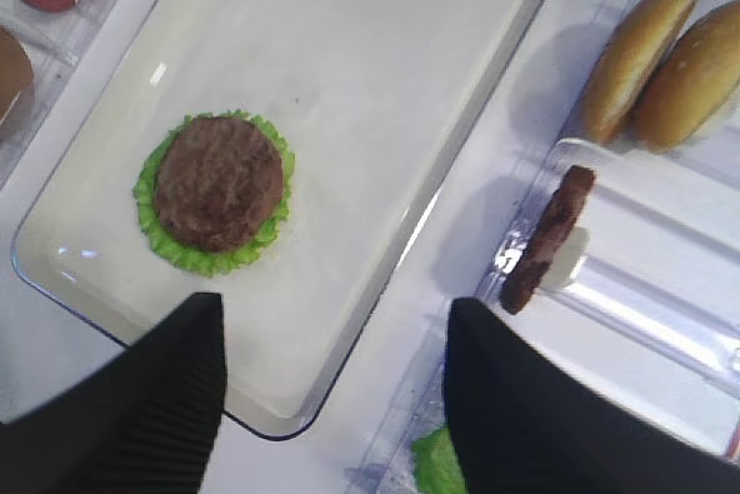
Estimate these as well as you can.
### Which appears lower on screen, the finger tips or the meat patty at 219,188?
the finger tips

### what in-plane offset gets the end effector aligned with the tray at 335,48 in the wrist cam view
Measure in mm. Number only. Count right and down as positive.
[-3, -8]

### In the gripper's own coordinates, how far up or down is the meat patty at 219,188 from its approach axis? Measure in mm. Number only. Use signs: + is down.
72

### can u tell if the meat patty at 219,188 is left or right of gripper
left

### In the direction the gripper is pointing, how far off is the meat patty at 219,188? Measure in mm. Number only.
272

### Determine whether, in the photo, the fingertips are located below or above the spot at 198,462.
above

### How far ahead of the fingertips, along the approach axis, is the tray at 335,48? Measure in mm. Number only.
350

